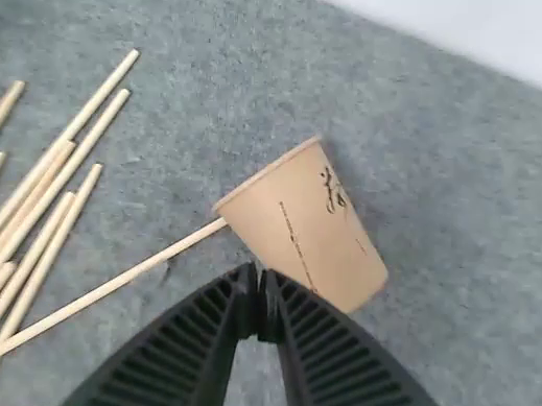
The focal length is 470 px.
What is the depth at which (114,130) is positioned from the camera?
295 mm

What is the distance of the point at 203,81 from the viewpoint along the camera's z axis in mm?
311

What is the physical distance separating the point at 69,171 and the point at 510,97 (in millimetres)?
313

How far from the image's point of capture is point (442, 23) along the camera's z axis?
0.351 metres

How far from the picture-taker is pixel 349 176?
31.5 centimetres

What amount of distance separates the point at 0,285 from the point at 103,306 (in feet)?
0.180

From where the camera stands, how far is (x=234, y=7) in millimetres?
328

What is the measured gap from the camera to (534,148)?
0.348 metres

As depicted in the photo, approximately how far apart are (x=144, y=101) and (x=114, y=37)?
4.8 cm

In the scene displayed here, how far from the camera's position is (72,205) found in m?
0.277

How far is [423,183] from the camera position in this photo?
325 millimetres

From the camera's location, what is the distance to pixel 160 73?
1.008 ft

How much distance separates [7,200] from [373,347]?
24.7 cm

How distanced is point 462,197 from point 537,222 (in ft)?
0.194

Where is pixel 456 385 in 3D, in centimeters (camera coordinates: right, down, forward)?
(11.6, 11.4, 29.7)

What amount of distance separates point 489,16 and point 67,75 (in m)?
0.295

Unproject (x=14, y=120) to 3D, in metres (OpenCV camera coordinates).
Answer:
(-0.153, -0.049, 0.286)

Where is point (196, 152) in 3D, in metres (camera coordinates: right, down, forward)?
(-0.047, -0.032, 0.300)
